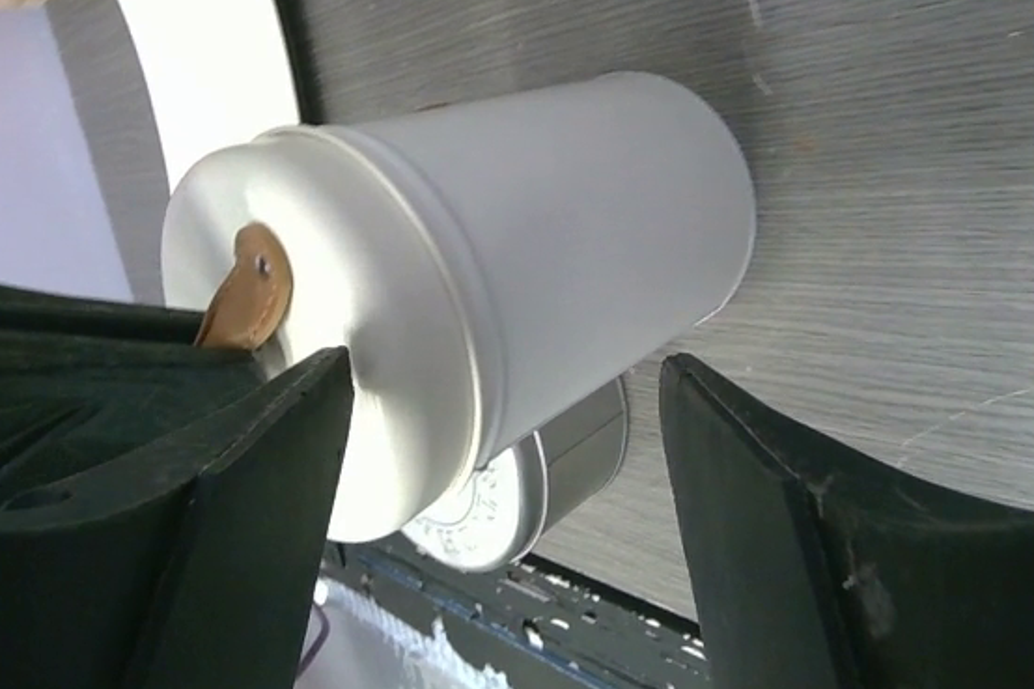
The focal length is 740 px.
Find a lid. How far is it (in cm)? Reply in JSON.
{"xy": [372, 294], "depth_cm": 15.3}
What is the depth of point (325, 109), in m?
0.427
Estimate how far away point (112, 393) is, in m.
0.150
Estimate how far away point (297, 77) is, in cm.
41.5
